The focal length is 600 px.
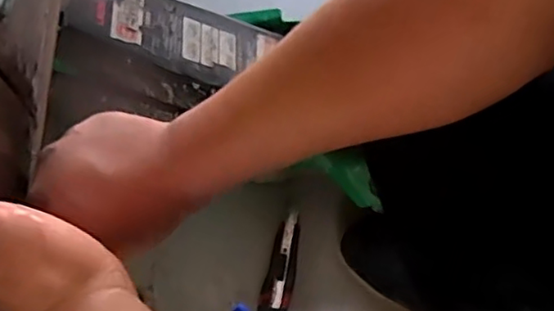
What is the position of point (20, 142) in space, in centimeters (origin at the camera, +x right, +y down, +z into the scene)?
(-16.9, -0.8, 43.3)

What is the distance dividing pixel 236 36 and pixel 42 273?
1.670ft

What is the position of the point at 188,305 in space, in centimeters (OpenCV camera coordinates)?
(-11.6, 20.1, 82.0)

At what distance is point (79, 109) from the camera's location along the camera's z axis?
723mm

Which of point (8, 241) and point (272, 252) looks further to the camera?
point (272, 252)

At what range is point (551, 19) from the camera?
0.879 ft

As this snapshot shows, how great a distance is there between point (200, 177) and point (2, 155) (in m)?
0.14

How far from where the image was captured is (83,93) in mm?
719

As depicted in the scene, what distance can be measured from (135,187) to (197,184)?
0.125 feet

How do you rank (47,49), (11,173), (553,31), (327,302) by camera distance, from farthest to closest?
1. (327,302)
2. (47,49)
3. (11,173)
4. (553,31)

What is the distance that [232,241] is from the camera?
2.763ft

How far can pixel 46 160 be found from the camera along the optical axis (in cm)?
40.5

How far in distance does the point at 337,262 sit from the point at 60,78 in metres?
0.41

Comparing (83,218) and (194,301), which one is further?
(194,301)

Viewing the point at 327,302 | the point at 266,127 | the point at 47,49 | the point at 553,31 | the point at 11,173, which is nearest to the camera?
the point at 553,31

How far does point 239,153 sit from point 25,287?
134 mm

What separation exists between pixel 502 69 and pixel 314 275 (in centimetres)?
56.0

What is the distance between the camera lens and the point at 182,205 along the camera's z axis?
1.276 ft

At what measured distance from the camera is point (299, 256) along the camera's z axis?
82.1 centimetres

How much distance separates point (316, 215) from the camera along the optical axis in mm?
839

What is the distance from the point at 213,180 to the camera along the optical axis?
15.07 inches

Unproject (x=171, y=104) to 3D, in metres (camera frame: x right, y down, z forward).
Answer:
(-0.123, -0.060, 0.747)

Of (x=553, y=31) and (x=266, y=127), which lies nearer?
(x=553, y=31)
